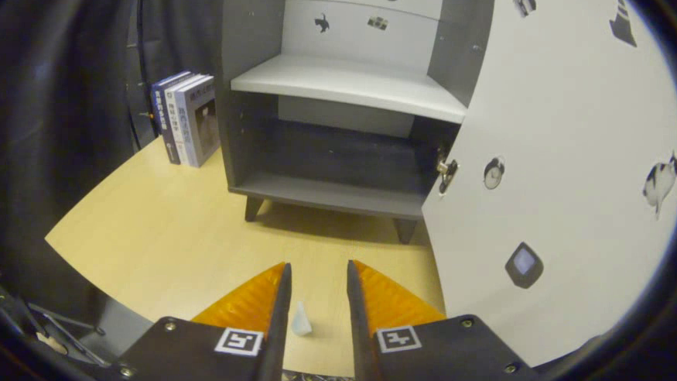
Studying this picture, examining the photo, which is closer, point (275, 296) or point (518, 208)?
point (275, 296)

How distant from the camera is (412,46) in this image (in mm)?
471

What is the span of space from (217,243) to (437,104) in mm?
489

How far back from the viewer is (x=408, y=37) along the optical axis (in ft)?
1.488

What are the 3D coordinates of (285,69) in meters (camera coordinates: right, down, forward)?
(-0.086, -0.228, 0.367)

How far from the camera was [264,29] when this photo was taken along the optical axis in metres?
0.354

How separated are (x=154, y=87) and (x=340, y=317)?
2.344ft

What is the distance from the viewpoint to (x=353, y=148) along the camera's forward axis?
584 mm

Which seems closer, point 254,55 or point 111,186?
point 254,55

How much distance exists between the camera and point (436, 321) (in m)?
0.078

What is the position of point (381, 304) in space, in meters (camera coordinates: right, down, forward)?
(0.020, 0.059, 0.102)

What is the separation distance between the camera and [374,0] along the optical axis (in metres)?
0.393

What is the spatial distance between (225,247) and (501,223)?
46.9cm

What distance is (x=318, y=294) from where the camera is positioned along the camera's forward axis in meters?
0.414

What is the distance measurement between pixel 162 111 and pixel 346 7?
21.17 inches

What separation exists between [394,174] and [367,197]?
0.352ft

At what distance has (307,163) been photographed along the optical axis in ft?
1.695

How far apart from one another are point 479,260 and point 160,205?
65.1cm

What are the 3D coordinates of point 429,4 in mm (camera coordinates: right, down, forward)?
(216, -460, 384)

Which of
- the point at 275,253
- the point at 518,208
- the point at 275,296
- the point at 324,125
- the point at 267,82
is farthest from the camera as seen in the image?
the point at 324,125

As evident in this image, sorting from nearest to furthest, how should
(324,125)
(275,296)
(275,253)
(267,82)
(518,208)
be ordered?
(275,296) → (518,208) → (267,82) → (275,253) → (324,125)

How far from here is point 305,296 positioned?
0.409m

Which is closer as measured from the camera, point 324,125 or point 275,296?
point 275,296
